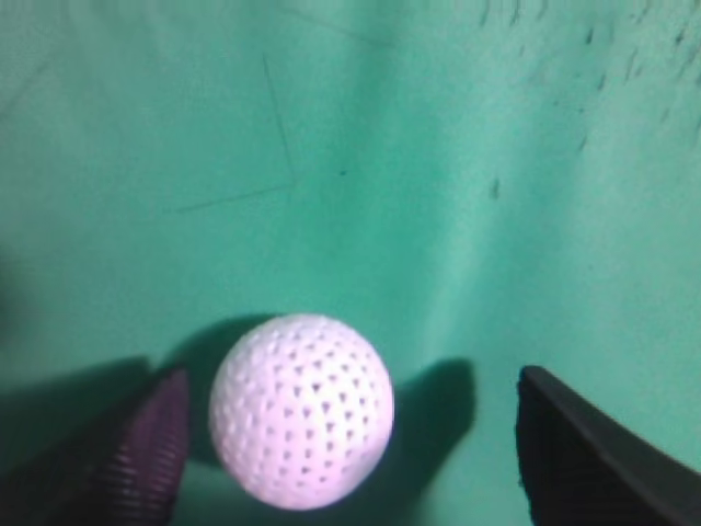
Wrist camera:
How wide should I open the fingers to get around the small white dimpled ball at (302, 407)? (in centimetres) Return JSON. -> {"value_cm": 4}
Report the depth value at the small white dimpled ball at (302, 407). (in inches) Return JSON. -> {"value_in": 4}
